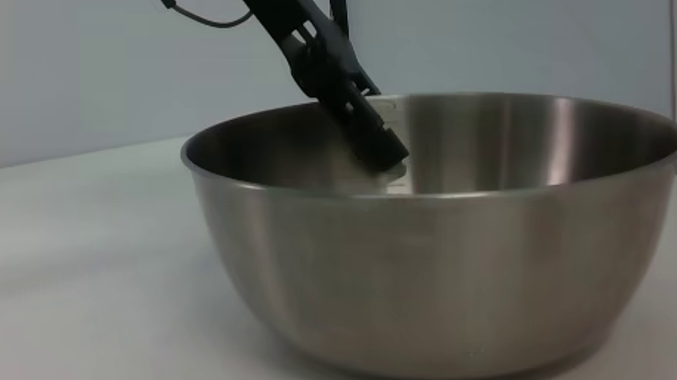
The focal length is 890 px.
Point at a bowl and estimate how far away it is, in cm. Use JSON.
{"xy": [492, 259], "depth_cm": 31.9}
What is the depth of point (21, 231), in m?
0.626
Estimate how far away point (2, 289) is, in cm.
51.3
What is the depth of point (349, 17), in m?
0.998
